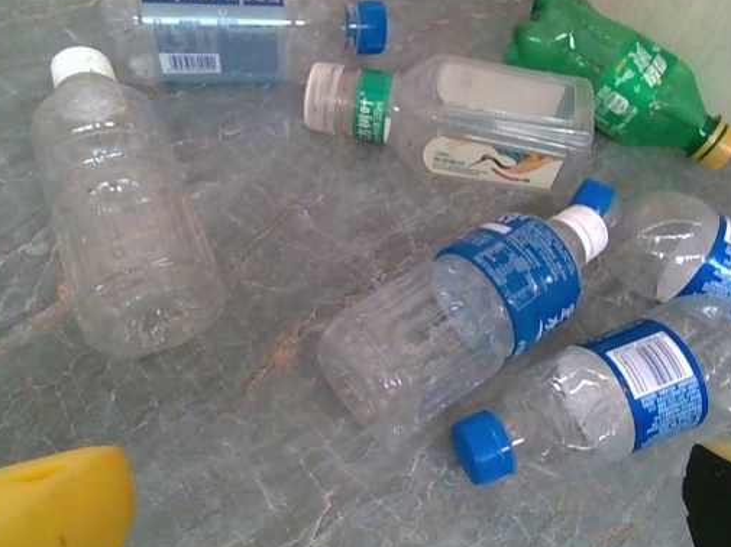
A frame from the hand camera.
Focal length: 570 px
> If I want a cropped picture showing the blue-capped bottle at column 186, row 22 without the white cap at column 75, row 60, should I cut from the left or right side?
left
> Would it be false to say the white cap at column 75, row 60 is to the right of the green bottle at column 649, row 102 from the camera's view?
yes
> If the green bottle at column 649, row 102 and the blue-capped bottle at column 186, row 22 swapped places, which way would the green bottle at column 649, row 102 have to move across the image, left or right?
left
